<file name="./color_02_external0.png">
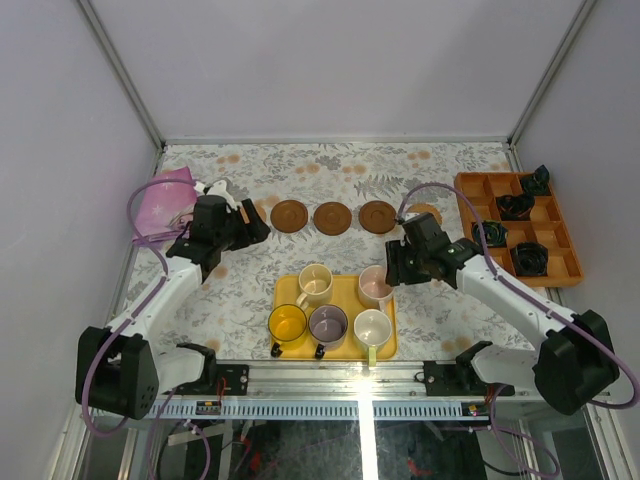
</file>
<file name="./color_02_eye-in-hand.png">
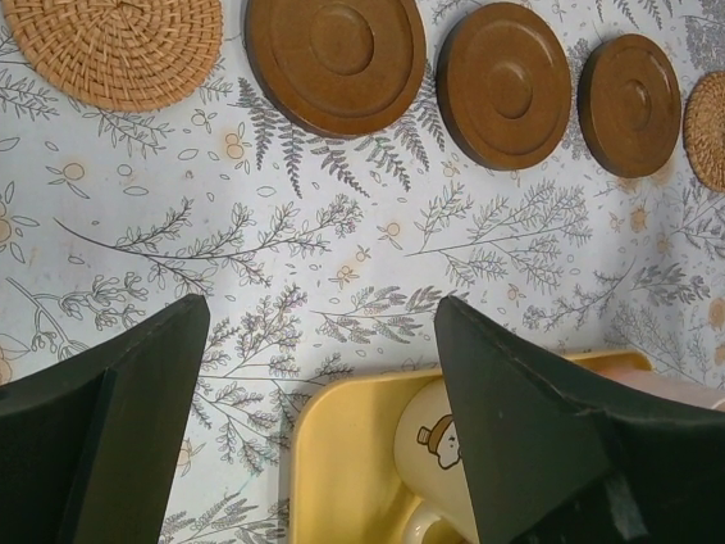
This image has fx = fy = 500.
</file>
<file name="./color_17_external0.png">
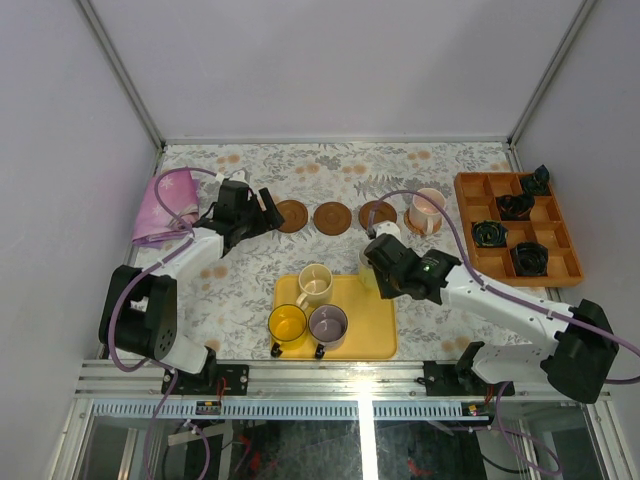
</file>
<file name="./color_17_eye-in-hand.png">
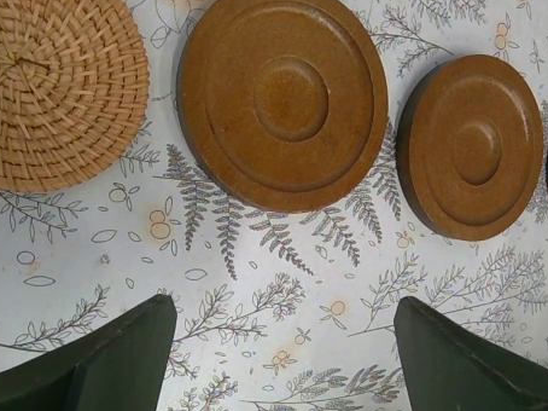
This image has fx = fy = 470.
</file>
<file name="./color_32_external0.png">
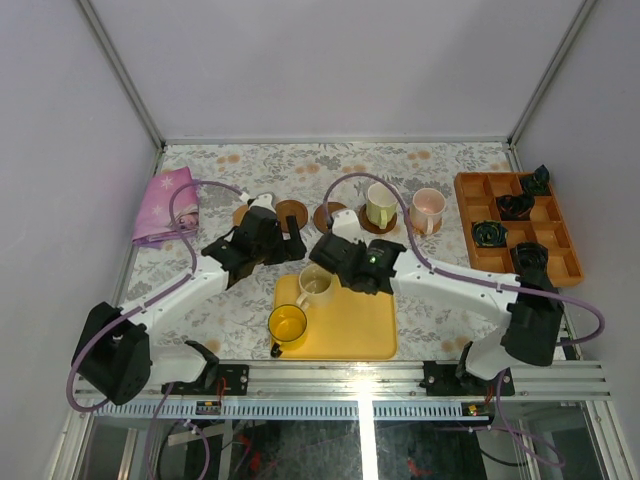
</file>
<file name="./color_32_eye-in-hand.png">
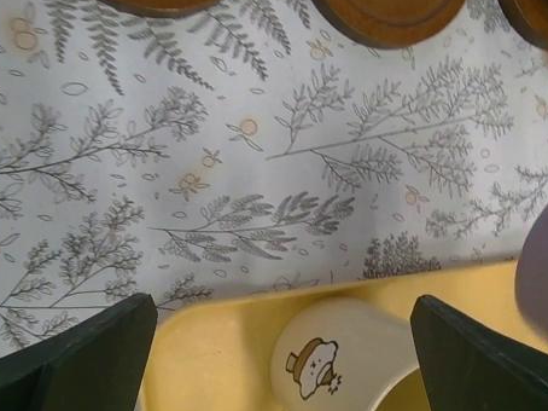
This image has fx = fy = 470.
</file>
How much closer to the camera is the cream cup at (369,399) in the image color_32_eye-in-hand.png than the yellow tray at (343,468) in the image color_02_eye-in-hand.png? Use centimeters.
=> 11.6
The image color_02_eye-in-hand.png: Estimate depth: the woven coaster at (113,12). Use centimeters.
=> 23.2
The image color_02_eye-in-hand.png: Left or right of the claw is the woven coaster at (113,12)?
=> left
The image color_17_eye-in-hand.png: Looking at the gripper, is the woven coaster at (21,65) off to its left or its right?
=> left
